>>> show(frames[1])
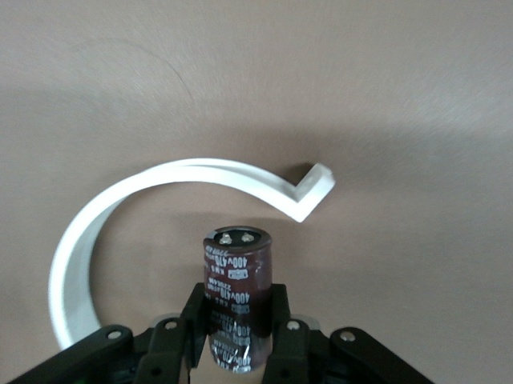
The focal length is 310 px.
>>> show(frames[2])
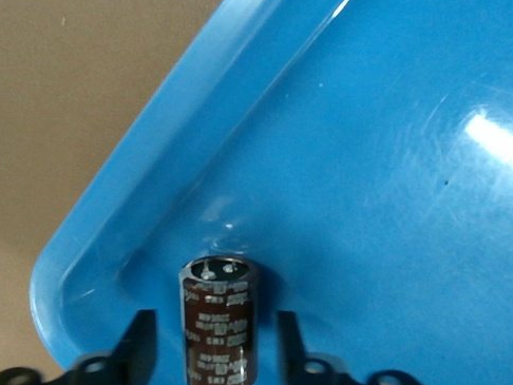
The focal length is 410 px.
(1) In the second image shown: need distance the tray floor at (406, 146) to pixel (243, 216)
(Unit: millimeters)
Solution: 64mm
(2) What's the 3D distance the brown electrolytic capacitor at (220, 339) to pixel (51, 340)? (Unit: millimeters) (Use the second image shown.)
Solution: 70mm
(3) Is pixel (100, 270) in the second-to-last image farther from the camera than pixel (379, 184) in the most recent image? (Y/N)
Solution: Y
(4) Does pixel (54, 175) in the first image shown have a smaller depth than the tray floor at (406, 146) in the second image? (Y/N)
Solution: N
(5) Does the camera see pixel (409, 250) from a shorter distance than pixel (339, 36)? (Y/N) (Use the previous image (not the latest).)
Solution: N
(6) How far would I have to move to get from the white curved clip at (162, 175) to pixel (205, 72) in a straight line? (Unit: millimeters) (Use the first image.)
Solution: 57mm
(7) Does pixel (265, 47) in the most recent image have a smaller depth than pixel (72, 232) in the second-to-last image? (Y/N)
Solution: Y
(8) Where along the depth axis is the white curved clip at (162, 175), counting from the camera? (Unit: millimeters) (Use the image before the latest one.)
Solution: 144mm
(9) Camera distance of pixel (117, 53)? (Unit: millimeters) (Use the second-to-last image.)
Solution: 154mm
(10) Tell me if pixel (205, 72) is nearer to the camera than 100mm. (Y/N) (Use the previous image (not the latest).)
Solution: N
